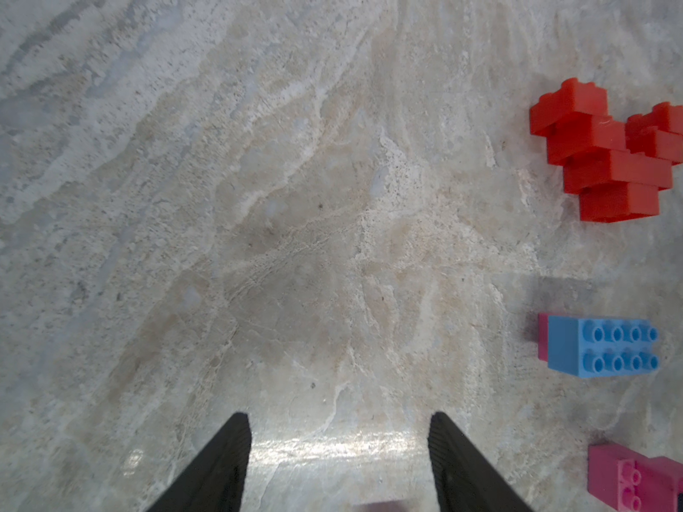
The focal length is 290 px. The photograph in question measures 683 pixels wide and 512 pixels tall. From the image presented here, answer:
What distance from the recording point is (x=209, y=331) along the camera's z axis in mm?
145

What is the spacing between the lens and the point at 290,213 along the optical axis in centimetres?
16.0

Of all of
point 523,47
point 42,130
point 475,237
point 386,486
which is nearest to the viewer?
point 42,130

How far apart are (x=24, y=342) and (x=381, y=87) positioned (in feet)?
0.72

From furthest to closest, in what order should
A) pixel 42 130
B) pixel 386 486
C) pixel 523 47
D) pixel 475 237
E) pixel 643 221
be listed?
1. pixel 643 221
2. pixel 523 47
3. pixel 475 237
4. pixel 386 486
5. pixel 42 130

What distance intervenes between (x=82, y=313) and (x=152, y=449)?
2.68 inches

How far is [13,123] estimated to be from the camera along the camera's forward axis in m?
0.13

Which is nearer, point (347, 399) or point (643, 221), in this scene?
point (347, 399)

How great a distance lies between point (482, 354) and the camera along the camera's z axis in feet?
0.63

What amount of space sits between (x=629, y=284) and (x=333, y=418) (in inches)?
10.26

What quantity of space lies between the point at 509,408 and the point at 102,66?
29.9 centimetres

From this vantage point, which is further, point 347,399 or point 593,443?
point 593,443

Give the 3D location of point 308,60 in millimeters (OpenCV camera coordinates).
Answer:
(-19, -106, 169)

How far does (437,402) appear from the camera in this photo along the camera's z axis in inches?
7.05

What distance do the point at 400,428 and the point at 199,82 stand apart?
21.4cm

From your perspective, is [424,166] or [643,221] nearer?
[424,166]

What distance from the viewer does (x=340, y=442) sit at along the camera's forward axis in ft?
0.53

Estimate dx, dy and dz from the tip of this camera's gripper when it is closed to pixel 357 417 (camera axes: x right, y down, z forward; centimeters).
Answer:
(0.9, 3.5, 6.9)

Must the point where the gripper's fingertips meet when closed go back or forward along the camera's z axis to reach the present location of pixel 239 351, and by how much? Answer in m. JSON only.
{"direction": "forward", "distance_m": 0.054}

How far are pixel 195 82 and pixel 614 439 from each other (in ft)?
1.21

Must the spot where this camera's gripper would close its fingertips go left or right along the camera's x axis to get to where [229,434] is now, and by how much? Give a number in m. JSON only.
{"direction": "left", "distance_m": 0.032}

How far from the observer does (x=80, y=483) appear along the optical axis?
0.413 ft

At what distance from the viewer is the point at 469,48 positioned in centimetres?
20.3

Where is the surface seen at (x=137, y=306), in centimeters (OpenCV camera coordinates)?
(-9.8, 2.3, 13.7)

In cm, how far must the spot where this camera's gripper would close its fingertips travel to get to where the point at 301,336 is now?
6.8

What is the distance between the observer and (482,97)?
8.02 inches

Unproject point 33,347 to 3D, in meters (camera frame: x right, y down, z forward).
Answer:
(-0.136, 0.038, 0.125)
